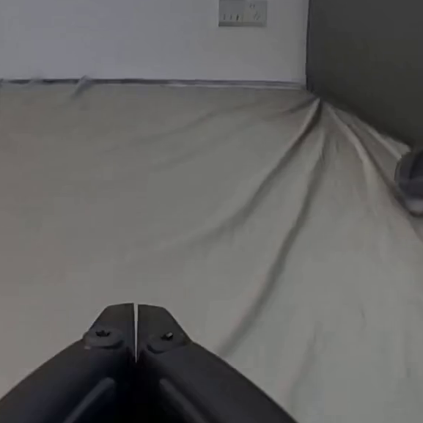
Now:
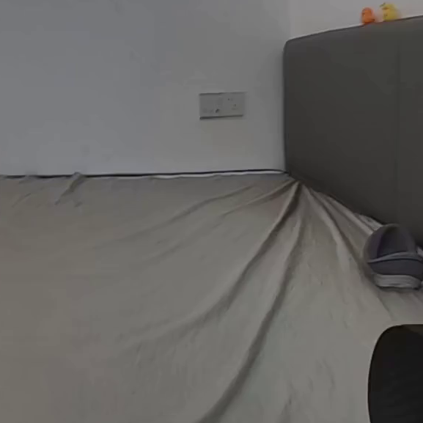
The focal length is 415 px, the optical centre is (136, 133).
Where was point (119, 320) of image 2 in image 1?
[122, 230]
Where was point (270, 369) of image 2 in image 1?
[293, 295]
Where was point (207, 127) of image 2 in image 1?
[225, 34]
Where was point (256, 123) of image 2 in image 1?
[278, 33]
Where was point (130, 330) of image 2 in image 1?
[135, 242]
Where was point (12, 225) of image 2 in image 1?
[12, 128]
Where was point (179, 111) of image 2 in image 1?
[196, 17]
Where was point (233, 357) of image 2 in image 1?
[251, 278]
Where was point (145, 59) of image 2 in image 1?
out of view
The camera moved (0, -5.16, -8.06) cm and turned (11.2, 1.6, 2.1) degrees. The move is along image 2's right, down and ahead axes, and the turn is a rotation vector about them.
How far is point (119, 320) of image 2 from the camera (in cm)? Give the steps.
Match in image 1: (122, 230)
Lens distortion: too large to triangulate
Depth ≈ 62.4 cm
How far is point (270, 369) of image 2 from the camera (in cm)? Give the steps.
Match in image 1: (293, 295)
Lens distortion: too large to triangulate
Depth ≈ 47.7 cm
